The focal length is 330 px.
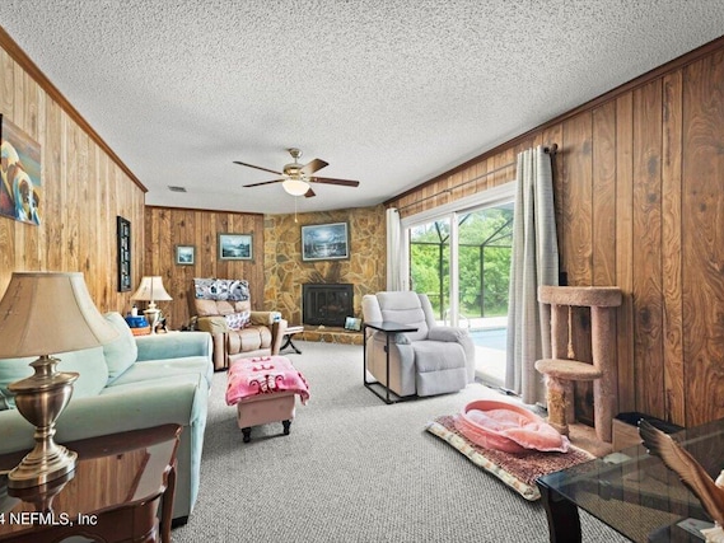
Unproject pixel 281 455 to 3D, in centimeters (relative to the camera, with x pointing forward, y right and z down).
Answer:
(216, -52, 120)

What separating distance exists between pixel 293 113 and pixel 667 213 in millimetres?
2613

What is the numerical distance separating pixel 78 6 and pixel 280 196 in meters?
3.49

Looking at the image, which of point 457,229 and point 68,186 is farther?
point 457,229

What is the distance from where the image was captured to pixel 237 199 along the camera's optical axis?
17.1 ft

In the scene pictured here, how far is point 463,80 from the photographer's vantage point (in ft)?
7.03

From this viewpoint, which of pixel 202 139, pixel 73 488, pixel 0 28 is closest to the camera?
pixel 73 488

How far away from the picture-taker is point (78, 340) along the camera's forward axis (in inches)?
45.5

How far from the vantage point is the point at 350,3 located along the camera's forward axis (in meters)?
1.51

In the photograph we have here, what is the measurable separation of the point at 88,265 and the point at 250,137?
5.86 ft

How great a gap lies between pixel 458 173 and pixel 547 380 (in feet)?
8.13

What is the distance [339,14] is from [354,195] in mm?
3529

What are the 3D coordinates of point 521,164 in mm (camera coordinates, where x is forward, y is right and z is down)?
(2869, 1378, -925)

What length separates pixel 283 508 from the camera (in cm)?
167

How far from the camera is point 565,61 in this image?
77.4 inches

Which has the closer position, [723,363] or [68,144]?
[723,363]

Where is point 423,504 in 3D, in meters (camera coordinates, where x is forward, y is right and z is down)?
(1.69, 0.31, 1.18)

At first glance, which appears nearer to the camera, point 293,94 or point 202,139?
point 293,94

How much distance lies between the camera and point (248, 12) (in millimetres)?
1562

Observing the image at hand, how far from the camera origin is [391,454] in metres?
2.16

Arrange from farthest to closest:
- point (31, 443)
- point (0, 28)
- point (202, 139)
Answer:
point (202, 139), point (0, 28), point (31, 443)

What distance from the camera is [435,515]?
160cm

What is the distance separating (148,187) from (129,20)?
353 cm
